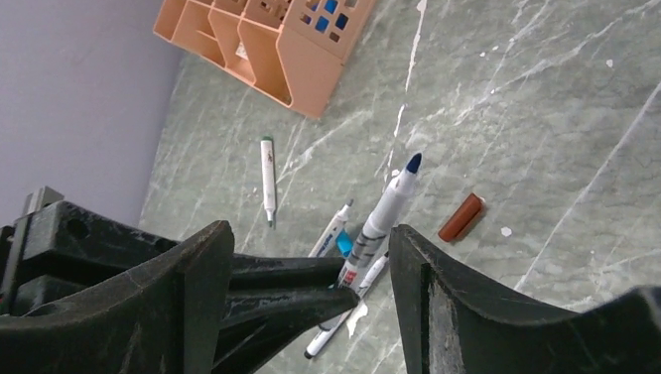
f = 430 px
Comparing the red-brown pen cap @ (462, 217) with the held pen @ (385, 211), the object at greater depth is the red-brown pen cap.
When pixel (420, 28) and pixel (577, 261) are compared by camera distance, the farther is pixel (420, 28).
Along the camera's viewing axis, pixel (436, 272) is 94 mm out.
